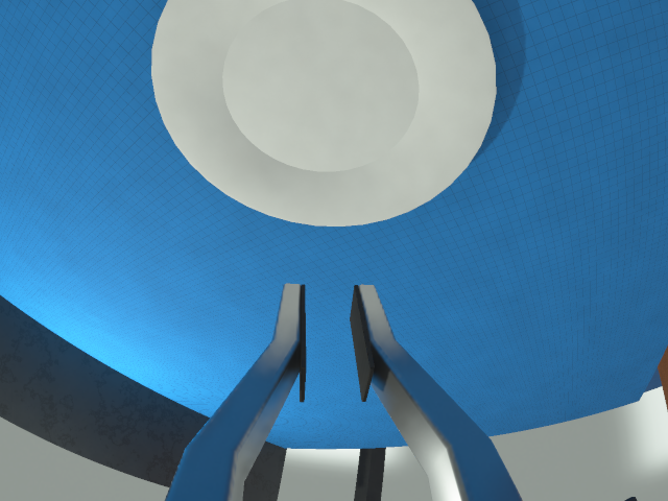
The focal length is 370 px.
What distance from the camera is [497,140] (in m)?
0.252

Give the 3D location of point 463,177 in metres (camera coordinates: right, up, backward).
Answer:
(0.105, 0.058, -0.282)

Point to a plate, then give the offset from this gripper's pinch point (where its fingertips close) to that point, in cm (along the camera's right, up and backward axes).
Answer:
(326, 100), offset (-0.2, 11.8, -12.9)

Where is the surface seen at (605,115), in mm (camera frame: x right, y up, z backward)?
(210, 101, -217)

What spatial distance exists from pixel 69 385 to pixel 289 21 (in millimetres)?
899

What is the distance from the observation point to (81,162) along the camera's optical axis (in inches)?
11.70

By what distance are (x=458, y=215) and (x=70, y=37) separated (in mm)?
355

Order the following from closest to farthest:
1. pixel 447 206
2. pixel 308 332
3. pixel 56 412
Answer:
1. pixel 447 206
2. pixel 308 332
3. pixel 56 412

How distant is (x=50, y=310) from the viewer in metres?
0.589

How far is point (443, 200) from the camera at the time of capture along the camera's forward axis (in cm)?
30.2

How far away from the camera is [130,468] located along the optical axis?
73.3cm

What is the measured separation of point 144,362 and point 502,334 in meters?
0.698

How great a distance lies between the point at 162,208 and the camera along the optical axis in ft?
1.111

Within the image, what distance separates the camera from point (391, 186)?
0.928ft

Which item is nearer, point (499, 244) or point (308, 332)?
point (499, 244)

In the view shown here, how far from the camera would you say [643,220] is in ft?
0.932

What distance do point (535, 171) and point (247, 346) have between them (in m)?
0.466

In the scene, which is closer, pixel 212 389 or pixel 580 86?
pixel 580 86
